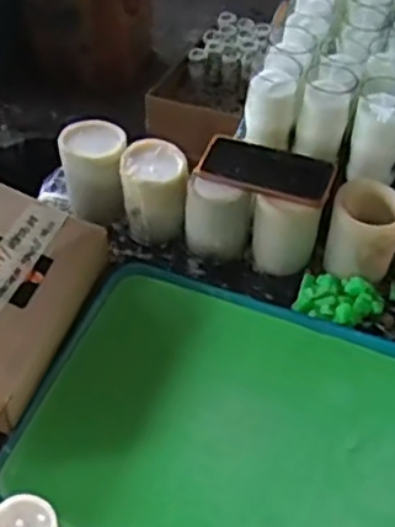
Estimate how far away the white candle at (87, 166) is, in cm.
101.2
